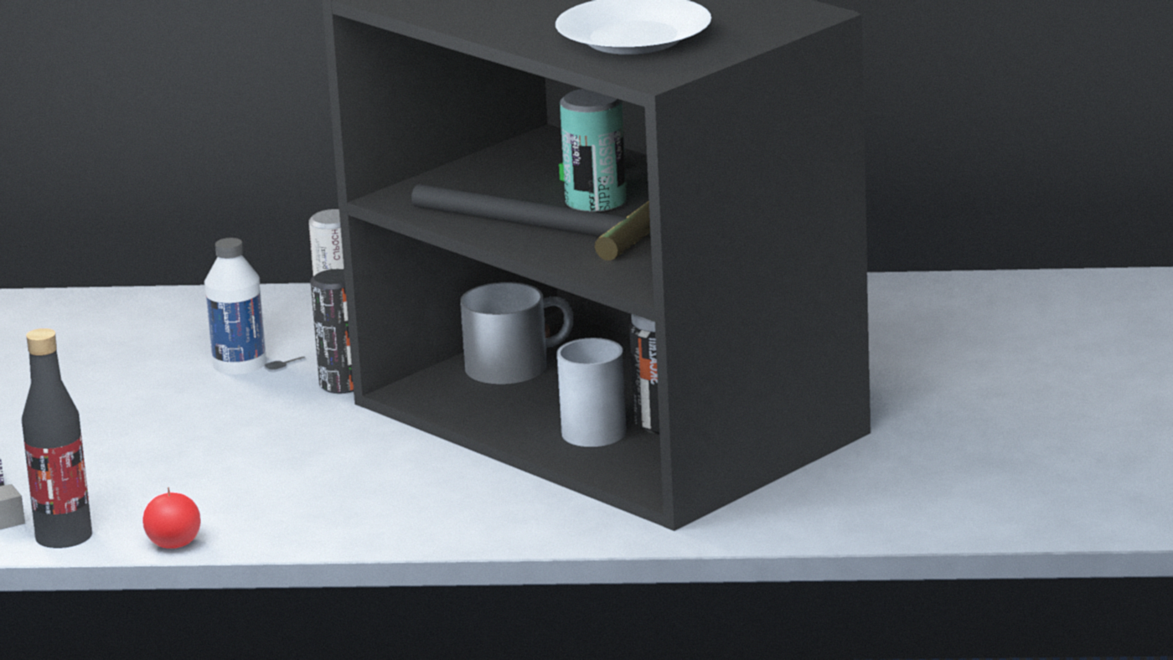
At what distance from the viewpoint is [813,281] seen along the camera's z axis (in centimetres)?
408.5

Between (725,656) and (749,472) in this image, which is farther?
(725,656)

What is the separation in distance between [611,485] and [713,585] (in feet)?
3.163

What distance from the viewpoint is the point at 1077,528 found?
398.9 cm

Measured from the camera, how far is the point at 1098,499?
4.046 metres

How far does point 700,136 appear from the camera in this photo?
3.900 m

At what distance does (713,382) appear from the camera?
4.011 metres

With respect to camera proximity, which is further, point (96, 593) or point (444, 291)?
point (96, 593)

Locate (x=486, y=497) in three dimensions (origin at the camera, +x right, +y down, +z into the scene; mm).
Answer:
(-106, 178, 4121)

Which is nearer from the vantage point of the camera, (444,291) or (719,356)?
(719,356)

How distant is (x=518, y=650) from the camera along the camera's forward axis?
5.099 meters

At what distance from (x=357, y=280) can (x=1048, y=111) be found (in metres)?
0.959

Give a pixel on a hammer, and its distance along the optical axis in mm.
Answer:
(543,216), 4135 mm

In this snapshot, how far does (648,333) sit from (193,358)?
0.616m

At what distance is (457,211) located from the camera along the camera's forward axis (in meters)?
4.189

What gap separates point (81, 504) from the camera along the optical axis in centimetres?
405.5

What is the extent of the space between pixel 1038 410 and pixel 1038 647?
860 millimetres

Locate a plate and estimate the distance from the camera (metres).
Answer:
(633, 24), 4.024 metres

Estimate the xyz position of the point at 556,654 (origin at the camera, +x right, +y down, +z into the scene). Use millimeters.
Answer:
(-39, 424, 5097)
